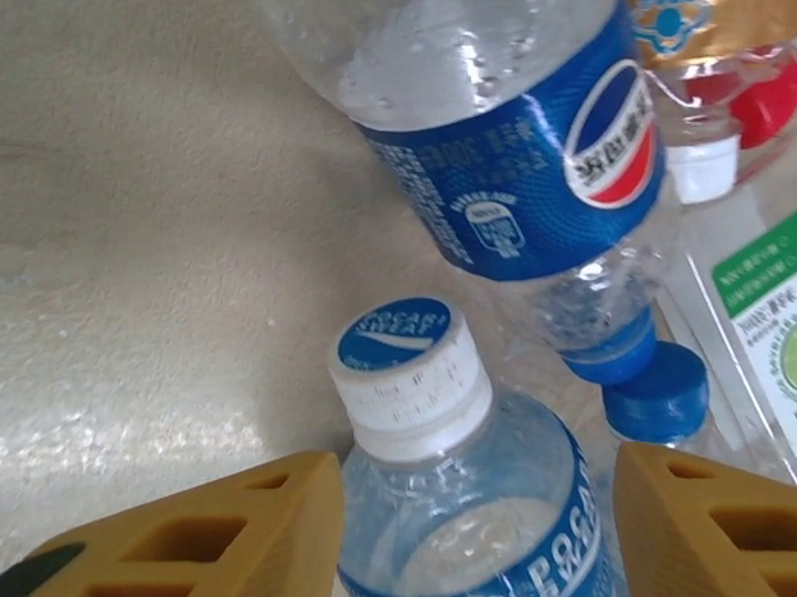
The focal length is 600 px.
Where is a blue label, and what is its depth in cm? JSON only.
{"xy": [526, 189], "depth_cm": 10.3}
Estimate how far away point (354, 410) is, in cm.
11.8
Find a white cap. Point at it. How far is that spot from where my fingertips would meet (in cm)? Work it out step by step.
Where the fingertips would meet: at (472, 471), depth ~ 9.4 cm
White cap: at (404, 366), depth ~ 11.2 cm
Ahead = object depth - fingertip depth = 11.2 - 9.4 = 1.8 cm
Right of the fingertips ~ -1.3 cm
Down from the fingertips ~ -1.3 cm
Straight-line distance = sqrt(ahead**2 + right**2 + down**2) = sqrt(1.8**2 + (-1.3)**2 + (-1.3)**2) = 2.6 cm
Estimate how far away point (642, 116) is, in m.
0.110
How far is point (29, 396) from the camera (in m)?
0.116
